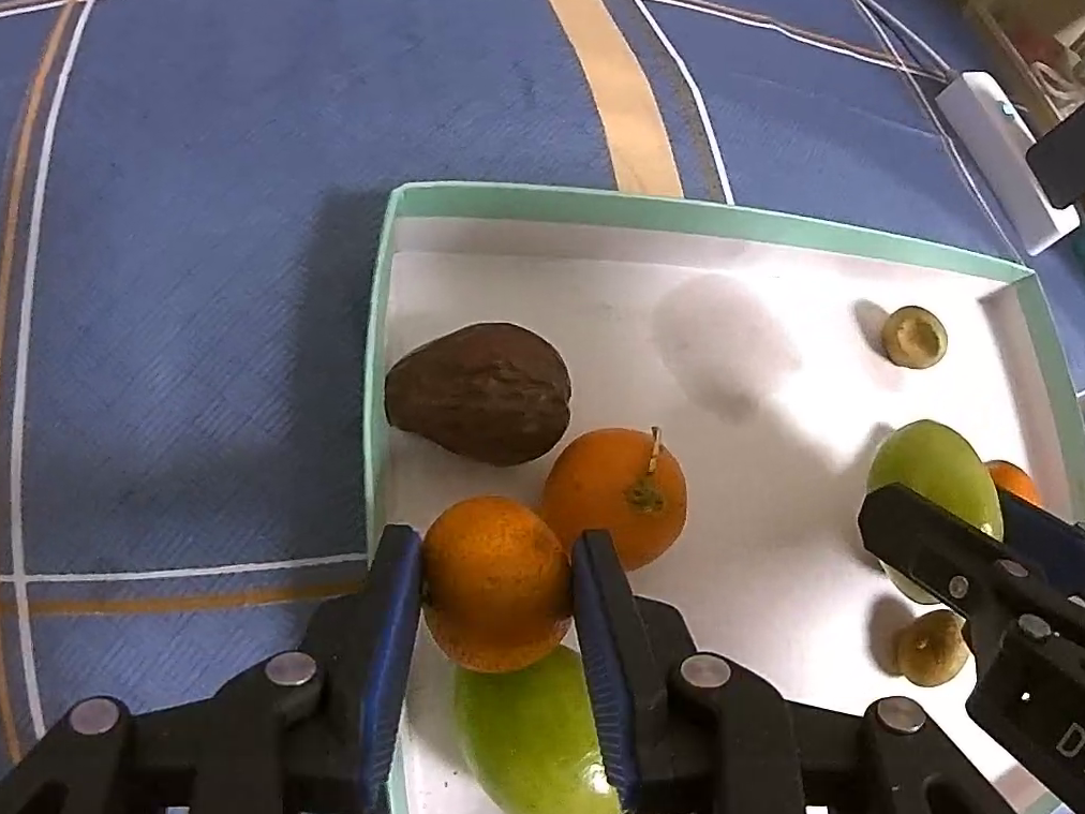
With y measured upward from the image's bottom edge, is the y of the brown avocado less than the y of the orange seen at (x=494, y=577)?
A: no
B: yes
A: no
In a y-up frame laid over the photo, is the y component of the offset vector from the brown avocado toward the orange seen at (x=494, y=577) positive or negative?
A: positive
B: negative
B: negative
